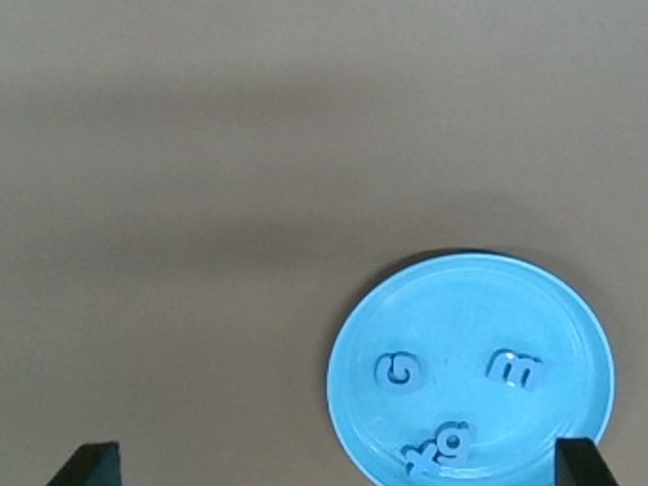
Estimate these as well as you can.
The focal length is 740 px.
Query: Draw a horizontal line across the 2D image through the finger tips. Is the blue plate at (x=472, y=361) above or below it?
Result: Above
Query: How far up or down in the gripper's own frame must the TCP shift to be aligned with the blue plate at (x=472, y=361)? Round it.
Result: Down by 0.11m
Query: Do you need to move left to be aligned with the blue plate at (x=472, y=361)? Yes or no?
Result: No
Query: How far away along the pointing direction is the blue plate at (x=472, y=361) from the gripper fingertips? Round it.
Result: About 0.35m
